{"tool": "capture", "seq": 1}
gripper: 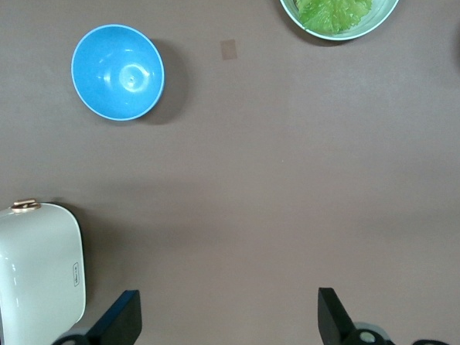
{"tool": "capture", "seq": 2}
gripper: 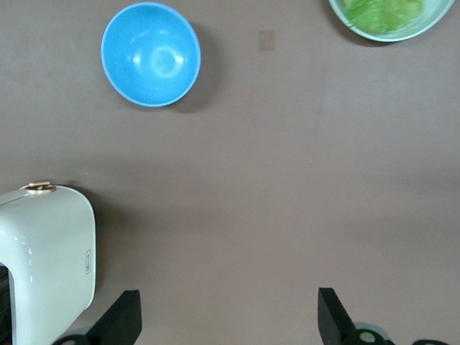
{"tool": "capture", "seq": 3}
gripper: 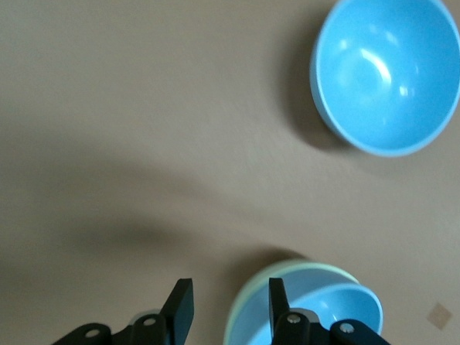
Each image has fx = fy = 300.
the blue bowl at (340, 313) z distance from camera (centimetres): 27.8
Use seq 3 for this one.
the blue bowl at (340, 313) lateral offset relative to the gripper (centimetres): 9.5 right
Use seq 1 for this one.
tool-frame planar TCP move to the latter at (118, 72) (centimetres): 20.2 left, 21.0 up
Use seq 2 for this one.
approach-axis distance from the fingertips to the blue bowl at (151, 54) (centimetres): 31.2
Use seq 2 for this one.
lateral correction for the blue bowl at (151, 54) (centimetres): 14.0 left
